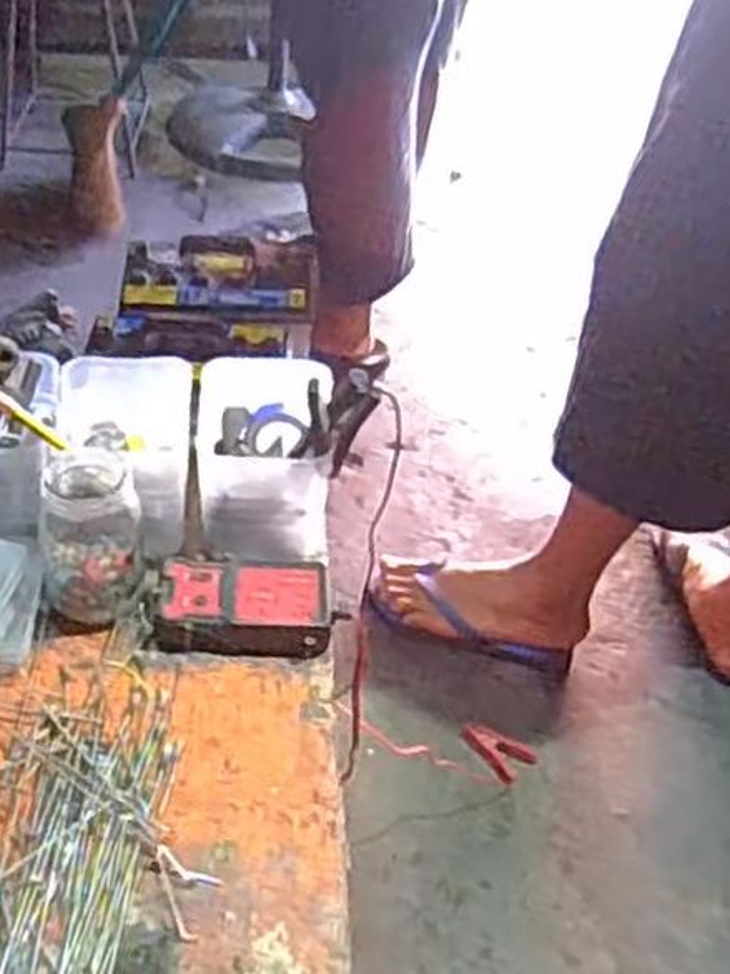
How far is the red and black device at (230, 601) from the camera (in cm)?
70.9
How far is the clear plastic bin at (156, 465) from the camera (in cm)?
75.9
